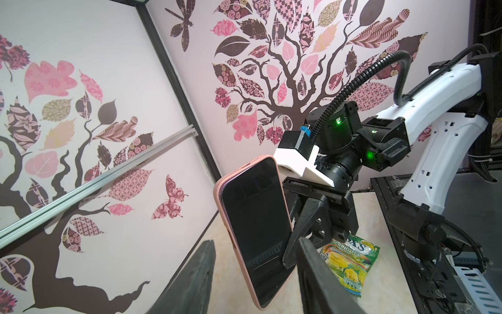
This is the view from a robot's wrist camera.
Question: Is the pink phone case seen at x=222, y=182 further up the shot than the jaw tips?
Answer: yes

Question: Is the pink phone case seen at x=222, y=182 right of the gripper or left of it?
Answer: left

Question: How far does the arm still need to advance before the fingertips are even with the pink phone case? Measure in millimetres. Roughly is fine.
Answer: about 63 millimeters

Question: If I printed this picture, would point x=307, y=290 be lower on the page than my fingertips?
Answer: yes

